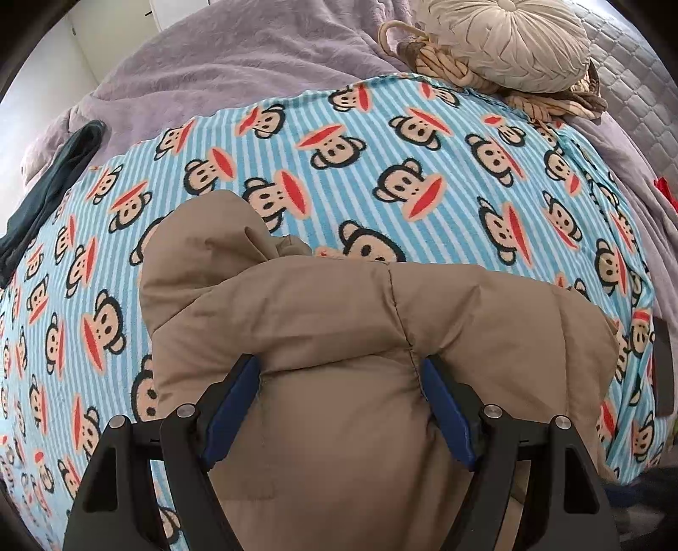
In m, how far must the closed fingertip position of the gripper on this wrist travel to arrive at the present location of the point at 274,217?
0.168

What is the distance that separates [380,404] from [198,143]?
1.250 ft

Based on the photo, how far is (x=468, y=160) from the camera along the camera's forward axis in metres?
0.264

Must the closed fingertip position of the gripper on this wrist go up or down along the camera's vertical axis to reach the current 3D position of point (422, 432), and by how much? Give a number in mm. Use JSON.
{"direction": "down", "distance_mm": 33}

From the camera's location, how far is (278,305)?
122mm

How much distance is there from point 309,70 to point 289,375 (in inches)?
20.21

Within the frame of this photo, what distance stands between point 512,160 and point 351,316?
12.81 inches

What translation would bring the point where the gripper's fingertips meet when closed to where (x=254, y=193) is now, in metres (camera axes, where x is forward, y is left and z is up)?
(0.128, 0.093, 0.138)

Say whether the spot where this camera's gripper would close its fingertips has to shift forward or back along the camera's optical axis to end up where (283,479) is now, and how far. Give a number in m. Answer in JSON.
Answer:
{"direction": "back", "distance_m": 0.034}

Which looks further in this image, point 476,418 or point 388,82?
point 388,82

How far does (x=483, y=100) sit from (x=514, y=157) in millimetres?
163

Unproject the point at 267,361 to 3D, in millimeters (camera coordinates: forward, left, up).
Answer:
(121, 36, -35)

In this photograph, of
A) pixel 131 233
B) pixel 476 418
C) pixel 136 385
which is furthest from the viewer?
pixel 131 233

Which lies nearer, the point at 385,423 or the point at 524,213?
the point at 385,423

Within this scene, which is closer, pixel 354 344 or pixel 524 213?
pixel 354 344

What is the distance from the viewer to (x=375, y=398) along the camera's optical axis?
113 mm

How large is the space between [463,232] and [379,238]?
0.278 feet

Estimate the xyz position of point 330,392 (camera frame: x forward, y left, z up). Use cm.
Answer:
(11.5, 0.5, -4.8)

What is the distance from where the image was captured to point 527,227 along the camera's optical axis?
0.236 metres

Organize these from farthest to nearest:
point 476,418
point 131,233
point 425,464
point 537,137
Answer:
point 537,137 → point 131,233 → point 425,464 → point 476,418

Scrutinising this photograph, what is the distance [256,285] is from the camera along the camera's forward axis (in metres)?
0.127

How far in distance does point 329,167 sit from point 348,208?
0.066m

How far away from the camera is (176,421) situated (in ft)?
0.220

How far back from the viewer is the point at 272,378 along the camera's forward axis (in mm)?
122

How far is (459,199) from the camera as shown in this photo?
0.805 ft

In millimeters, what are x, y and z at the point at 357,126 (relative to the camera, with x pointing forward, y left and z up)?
(301, -22, 218)

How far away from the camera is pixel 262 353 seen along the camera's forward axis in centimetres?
12.0
